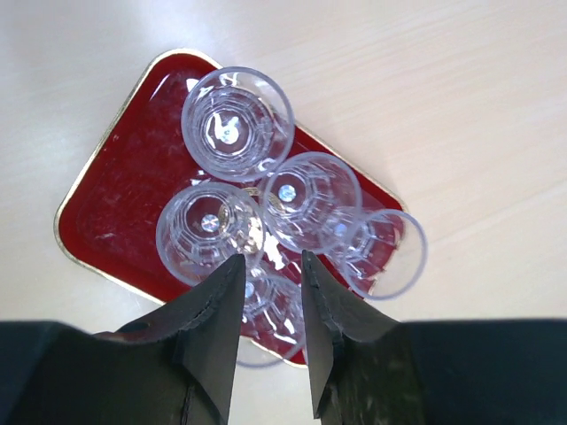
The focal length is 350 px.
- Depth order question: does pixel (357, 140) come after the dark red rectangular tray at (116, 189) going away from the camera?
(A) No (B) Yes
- (B)
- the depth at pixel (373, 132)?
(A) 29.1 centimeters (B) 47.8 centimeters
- (A)
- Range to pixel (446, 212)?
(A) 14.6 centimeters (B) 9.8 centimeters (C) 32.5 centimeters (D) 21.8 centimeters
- (C)
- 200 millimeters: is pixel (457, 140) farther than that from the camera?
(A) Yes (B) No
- (A)
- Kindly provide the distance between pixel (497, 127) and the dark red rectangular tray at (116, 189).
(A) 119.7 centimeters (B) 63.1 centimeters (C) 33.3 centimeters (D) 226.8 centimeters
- (C)
